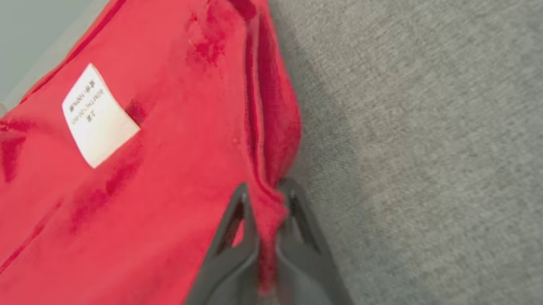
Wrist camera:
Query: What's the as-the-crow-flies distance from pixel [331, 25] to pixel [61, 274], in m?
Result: Straight line: 0.140 m.
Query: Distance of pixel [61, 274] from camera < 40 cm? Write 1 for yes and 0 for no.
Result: 1
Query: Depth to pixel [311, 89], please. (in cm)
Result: It's roughly 13.5 cm from the lens.
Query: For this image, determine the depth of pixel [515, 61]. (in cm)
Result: 10.3 cm or so.
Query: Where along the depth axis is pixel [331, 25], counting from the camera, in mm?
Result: It's about 140 mm away.
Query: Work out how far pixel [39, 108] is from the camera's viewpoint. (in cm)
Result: It's roughly 23.2 cm from the lens.
